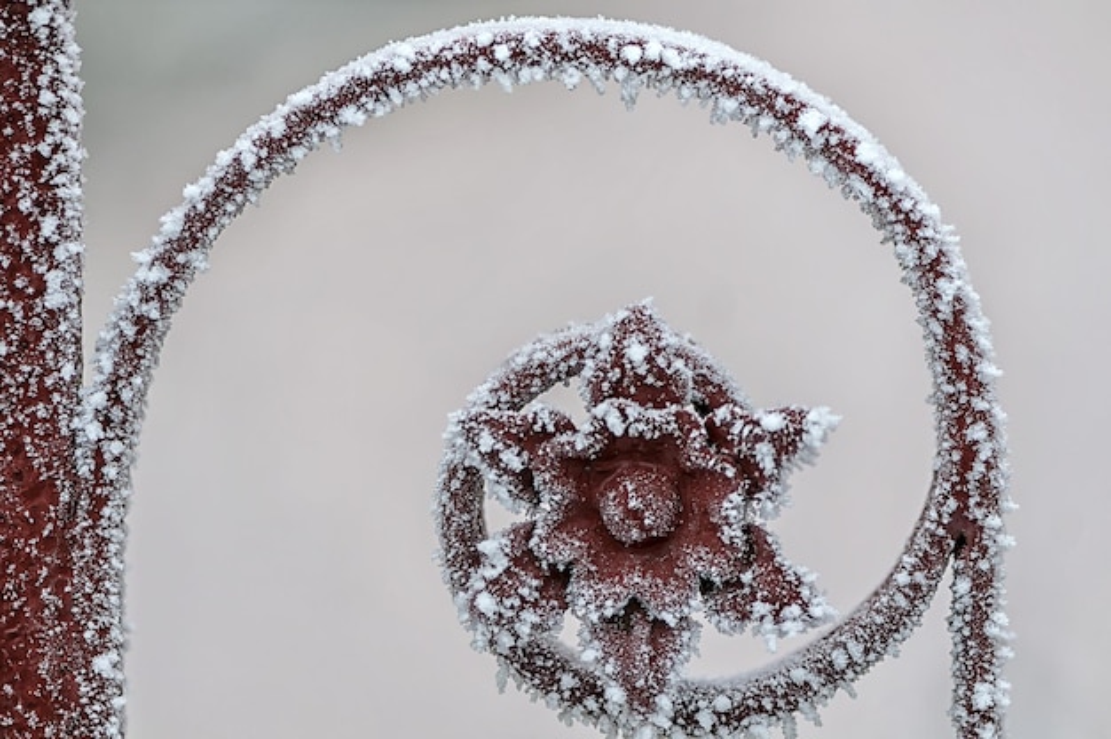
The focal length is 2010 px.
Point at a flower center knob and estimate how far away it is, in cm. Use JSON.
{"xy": [639, 503], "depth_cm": 41.8}
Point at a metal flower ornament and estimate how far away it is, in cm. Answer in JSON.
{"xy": [625, 507], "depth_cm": 41.9}
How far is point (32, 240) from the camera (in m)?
0.433
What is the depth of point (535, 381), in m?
0.435
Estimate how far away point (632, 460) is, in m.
0.426
